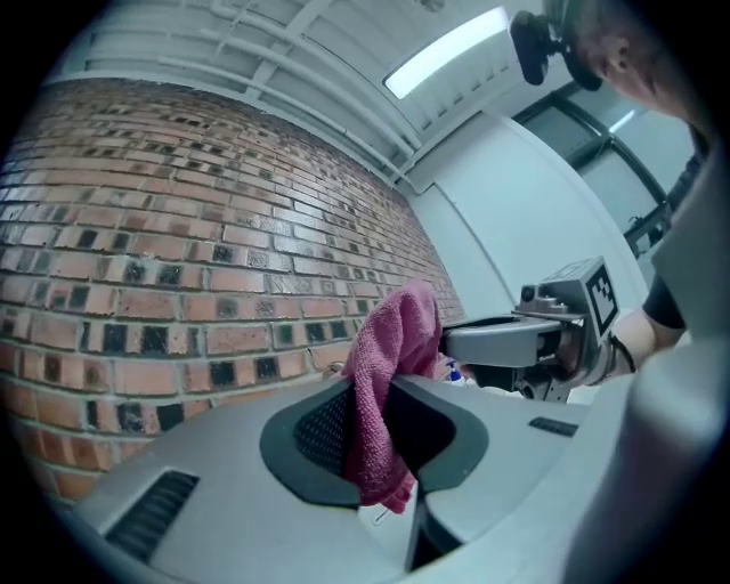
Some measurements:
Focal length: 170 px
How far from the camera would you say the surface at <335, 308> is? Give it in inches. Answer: 17.9in
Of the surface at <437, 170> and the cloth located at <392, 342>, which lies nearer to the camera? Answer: The cloth located at <392, 342>
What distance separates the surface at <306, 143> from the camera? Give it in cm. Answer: 80.1cm
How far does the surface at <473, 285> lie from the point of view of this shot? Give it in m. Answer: 1.312m
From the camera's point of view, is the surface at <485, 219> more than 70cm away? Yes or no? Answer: Yes
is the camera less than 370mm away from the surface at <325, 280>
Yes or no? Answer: No
